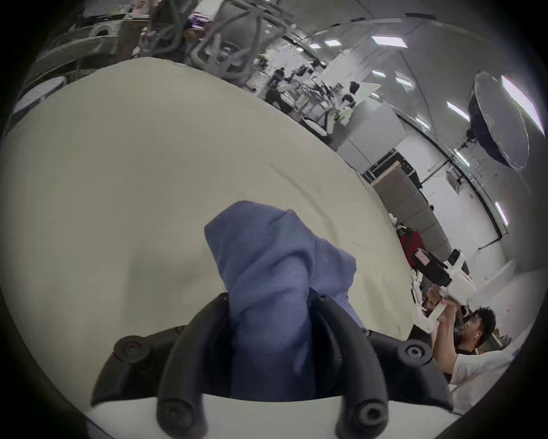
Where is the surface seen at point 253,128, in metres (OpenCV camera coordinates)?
(-0.055, -0.240, 0.380)

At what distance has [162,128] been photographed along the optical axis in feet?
0.613

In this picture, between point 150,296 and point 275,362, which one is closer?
point 275,362

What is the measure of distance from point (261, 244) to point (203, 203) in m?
0.110

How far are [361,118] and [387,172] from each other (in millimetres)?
2301

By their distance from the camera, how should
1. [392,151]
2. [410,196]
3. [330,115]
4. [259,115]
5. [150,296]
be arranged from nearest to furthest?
[150,296] → [259,115] → [410,196] → [330,115] → [392,151]

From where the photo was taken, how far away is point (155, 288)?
9.6 centimetres

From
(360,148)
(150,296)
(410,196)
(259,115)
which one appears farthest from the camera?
(360,148)

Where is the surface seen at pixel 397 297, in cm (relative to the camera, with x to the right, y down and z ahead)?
(39.2, 24.9, 38.6)

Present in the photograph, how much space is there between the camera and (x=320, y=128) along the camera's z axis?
2739 millimetres

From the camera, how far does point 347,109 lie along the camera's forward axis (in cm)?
249.7

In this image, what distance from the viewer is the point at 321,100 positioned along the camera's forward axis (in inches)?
110.26

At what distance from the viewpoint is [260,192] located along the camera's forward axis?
0.241 m

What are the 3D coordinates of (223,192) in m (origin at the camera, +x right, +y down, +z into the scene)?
(-0.064, -0.034, 0.196)

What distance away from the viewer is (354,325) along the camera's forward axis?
2.38 inches

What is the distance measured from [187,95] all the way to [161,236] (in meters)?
0.392

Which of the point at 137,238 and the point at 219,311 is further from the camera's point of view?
the point at 137,238

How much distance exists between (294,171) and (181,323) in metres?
0.348

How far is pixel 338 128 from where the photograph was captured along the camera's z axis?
3201 millimetres

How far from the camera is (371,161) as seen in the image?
3.178 meters

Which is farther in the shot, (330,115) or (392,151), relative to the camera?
(392,151)

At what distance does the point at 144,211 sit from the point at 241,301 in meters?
0.122

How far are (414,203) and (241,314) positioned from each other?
1503mm
